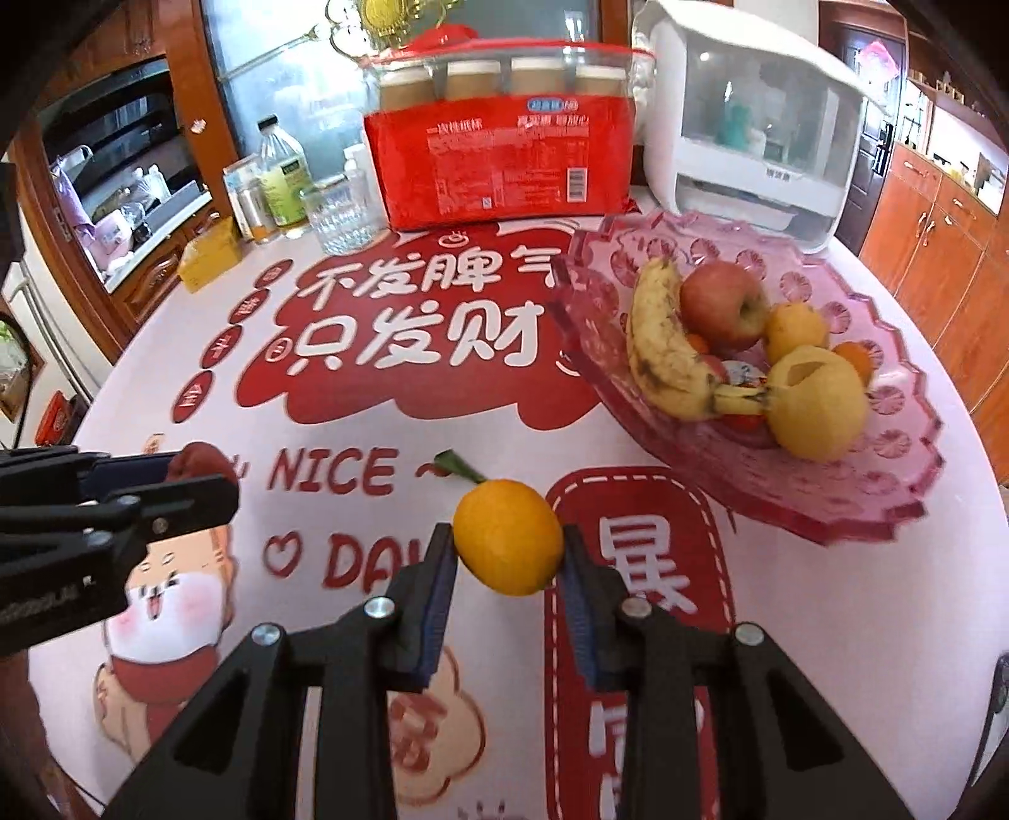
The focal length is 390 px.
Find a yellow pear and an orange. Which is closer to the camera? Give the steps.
Yellow pear: at (818, 405), depth ≈ 15.4 cm
Orange: at (509, 539), depth ≈ 10.2 cm
Comparison: 10.2 < 15.4
Closer to the camera: orange
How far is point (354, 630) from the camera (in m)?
0.070
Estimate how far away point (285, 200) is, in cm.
40.6
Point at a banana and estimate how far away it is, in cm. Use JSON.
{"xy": [670, 374], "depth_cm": 17.1}
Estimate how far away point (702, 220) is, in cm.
25.2
